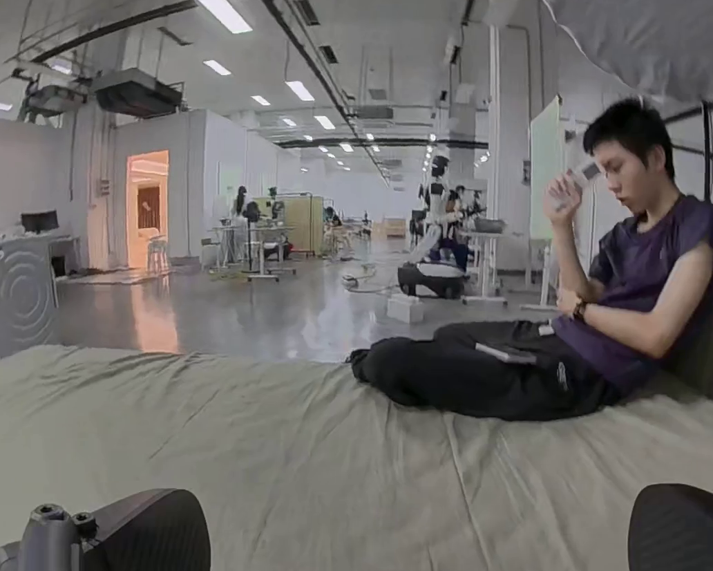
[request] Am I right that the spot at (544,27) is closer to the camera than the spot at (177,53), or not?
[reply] Yes.
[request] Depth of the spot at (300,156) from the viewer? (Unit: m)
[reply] Approx. 7.18 m.
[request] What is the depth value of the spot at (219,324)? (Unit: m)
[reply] Approx. 3.52 m.
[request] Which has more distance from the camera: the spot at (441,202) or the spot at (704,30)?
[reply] The spot at (441,202).
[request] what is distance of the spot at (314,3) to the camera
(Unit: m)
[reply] Approx. 5.73 m.
